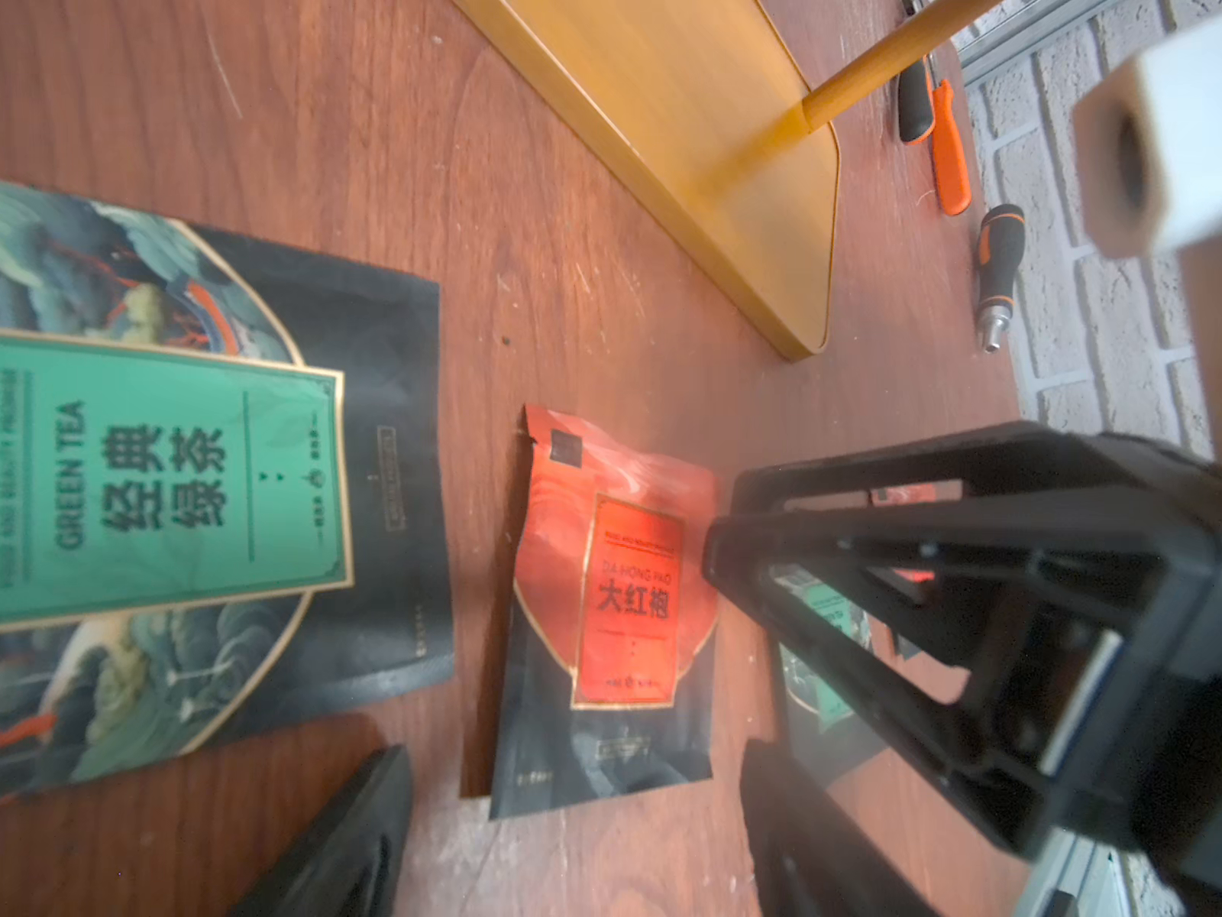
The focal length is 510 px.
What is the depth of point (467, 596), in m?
0.11
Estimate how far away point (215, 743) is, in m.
0.08
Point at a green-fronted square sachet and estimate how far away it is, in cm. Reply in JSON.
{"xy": [140, 479], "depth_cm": 7.7}
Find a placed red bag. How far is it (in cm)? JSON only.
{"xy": [609, 666], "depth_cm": 13.5}
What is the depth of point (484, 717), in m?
0.11
